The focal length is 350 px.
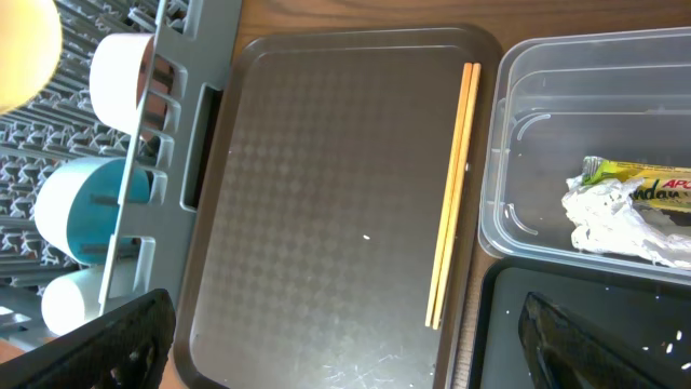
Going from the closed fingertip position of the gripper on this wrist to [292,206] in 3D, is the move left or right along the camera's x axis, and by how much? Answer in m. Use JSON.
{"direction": "left", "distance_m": 0.053}

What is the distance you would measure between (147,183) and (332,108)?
0.209m

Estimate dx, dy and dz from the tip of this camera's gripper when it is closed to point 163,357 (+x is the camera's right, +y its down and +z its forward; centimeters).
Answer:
(-5.0, 1.1, 0.3)

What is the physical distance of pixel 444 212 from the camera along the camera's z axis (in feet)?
1.014

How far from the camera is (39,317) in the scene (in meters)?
0.421

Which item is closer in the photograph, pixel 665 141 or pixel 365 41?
pixel 665 141

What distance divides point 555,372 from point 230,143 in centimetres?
39.9

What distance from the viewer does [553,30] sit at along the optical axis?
0.299m

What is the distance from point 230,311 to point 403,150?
252mm

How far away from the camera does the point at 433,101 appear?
331 millimetres

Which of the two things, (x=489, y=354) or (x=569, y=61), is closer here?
(x=569, y=61)

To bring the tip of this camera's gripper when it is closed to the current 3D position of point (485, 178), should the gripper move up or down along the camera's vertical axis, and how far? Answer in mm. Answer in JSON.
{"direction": "up", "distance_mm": 47}

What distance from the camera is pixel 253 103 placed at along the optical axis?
0.413 metres

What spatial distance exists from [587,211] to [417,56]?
0.203 metres

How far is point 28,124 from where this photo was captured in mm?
515

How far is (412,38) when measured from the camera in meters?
0.345

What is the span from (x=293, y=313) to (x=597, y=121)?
1.040ft

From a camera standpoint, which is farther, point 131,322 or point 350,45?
point 350,45

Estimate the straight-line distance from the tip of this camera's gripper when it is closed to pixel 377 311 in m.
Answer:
0.239

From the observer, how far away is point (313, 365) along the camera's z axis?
334 mm

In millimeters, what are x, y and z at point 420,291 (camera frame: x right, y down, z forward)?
(69, 86, 308)

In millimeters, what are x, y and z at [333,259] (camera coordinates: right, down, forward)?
(-9, 66, 345)

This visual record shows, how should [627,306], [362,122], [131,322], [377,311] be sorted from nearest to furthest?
[131,322] < [627,306] < [377,311] < [362,122]

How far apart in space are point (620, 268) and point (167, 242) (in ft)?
1.350

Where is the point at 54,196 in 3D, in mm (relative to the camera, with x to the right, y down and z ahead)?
(-266, 3, 321)

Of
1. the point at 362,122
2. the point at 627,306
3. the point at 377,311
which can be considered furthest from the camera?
the point at 362,122

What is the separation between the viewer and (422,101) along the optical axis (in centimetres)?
33.5
